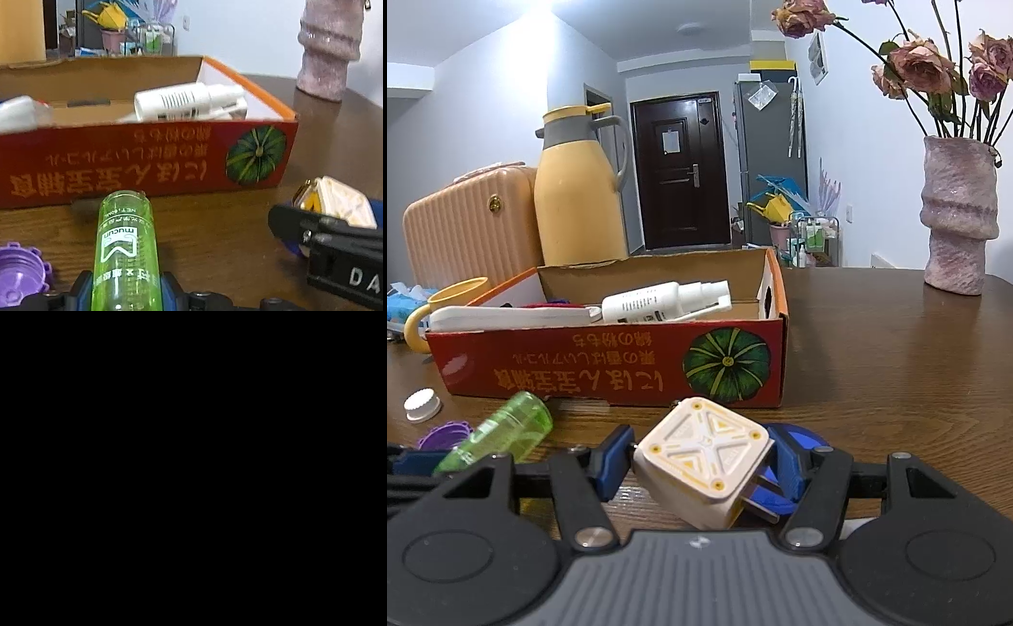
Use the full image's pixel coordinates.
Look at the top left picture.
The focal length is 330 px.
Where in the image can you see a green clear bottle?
(126, 256)

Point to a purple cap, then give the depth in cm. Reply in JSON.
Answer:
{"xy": [6, 277], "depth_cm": 16.4}

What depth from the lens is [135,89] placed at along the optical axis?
447 mm

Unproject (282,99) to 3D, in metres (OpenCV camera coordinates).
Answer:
(0.166, -0.103, 0.580)

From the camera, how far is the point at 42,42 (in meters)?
0.46

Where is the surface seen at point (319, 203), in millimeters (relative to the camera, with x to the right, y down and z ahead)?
(75, 25, 180)

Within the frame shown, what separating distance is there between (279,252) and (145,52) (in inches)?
75.72

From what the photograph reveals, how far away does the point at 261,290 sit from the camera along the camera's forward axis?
0.20 m

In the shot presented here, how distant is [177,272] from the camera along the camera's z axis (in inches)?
7.96

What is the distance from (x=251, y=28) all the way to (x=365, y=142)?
37.34 inches

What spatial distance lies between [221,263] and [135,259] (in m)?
0.09

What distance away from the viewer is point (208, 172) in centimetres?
27.1

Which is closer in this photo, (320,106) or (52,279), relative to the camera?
(52,279)

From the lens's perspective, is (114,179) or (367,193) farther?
(367,193)

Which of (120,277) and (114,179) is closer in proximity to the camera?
(120,277)

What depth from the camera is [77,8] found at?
103.67 inches

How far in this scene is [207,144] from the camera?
0.836 feet

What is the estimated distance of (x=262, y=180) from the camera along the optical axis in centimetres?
29.7

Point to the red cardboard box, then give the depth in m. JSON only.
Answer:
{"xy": [94, 165], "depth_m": 0.231}

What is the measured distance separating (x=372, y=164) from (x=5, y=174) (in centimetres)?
42.6
